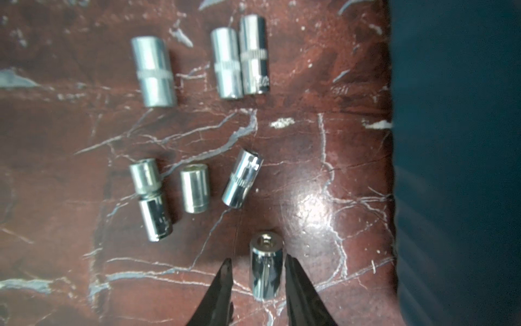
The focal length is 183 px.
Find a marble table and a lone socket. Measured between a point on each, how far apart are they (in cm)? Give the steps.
Marble table: at (310, 169), depth ≈ 9.5 cm
Lone socket: at (267, 271), depth ≈ 8.7 cm
Gap across the image ≈ 5.1 cm
Depth gap = 9.5 - 8.7 = 0.8 cm
Total distance = √(gap across the image² + depth gap²) = √(5.1² + 0.8²) = 5.2 cm
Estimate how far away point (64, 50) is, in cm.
7.8
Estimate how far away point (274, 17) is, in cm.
7.8
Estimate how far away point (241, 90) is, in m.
0.077
